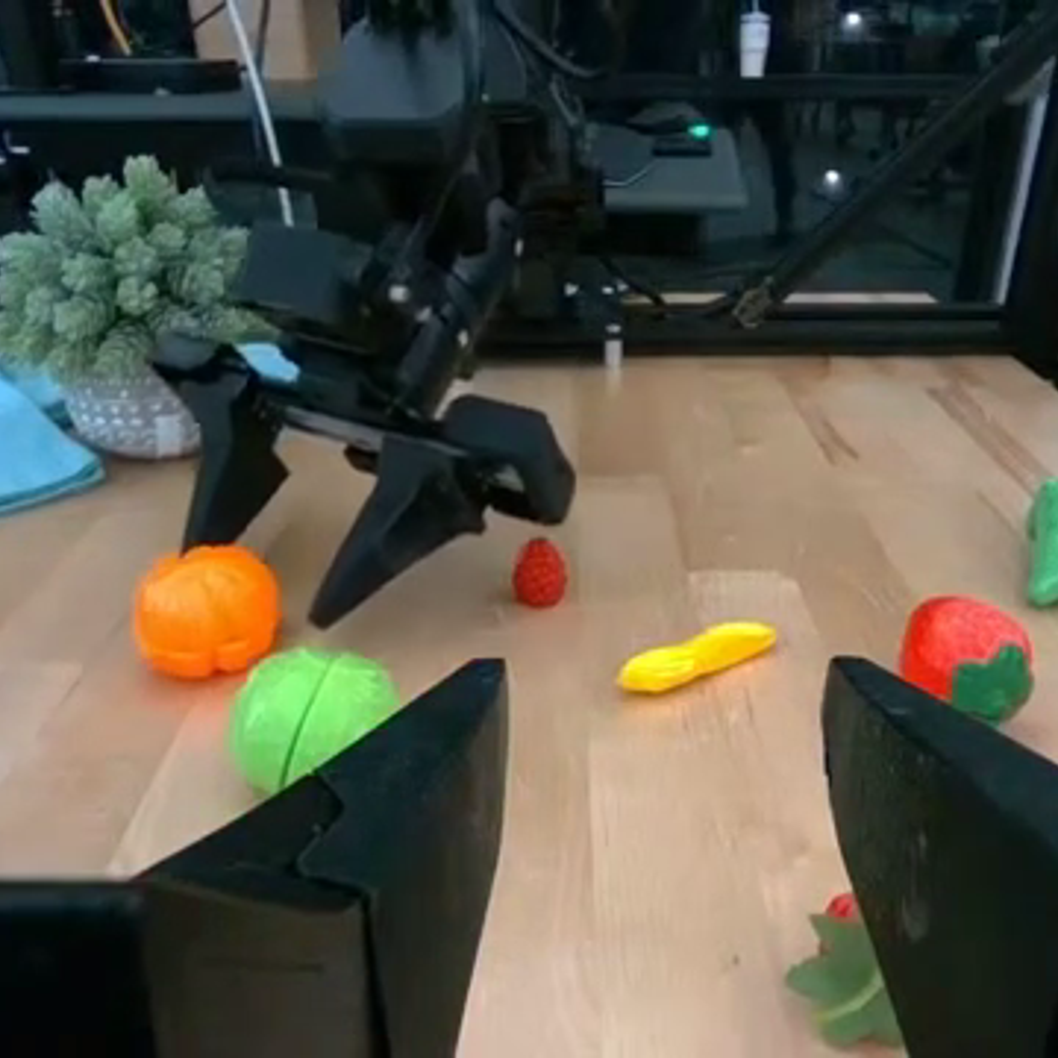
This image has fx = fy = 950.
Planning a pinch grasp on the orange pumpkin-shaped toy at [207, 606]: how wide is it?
5.0 centimeters

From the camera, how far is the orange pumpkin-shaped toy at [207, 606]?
34.6 centimeters

